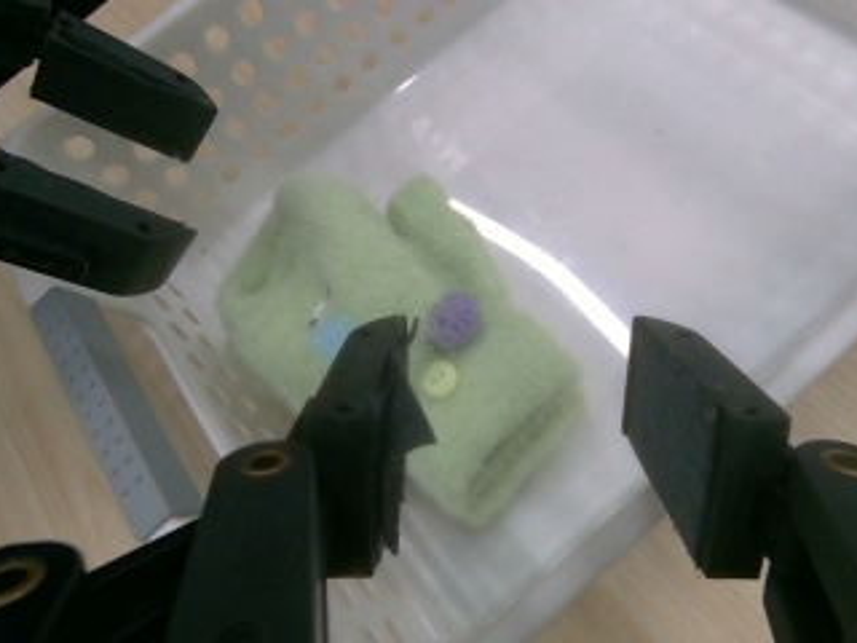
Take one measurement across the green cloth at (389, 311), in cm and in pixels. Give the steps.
True size ≈ 11.6 cm
Endpoints: (264, 227), (566, 431)
Size in pixels = √((566 - 264)² + (431 - 227)²) = 364 px
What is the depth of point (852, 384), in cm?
17.9
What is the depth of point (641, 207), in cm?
21.3
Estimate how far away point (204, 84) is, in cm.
20.8
